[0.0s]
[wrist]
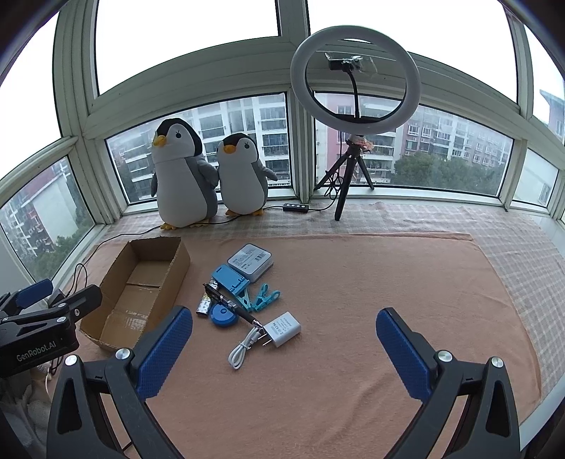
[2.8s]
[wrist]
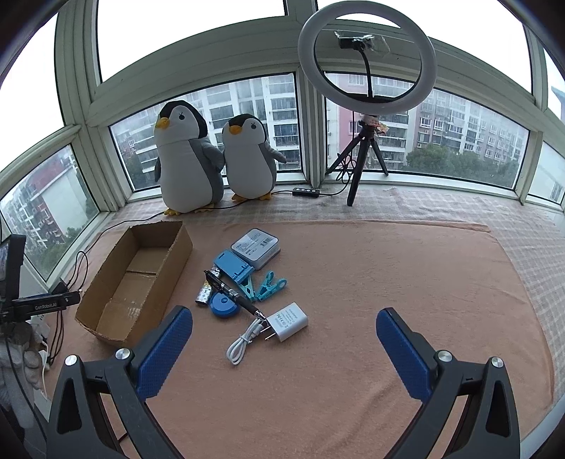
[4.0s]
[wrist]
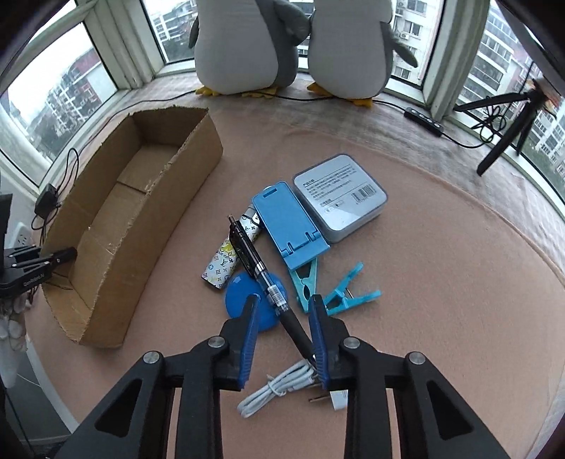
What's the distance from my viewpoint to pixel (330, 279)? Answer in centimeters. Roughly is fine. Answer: 18cm
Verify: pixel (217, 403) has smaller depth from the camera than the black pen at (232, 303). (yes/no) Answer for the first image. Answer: Yes
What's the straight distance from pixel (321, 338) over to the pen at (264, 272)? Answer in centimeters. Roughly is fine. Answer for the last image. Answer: 9cm
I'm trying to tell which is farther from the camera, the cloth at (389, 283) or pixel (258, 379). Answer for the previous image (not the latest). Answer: The cloth at (389, 283)
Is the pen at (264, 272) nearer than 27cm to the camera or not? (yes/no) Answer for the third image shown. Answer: Yes
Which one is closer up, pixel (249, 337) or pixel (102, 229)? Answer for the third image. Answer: Pixel (249, 337)
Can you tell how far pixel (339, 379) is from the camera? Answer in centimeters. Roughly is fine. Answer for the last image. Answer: 6cm
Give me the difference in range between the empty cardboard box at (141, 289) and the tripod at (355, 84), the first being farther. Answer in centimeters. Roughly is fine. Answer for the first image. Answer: 5cm
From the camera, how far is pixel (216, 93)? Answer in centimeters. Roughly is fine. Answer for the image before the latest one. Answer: 46cm
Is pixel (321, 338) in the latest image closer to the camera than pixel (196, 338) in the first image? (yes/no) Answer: Yes
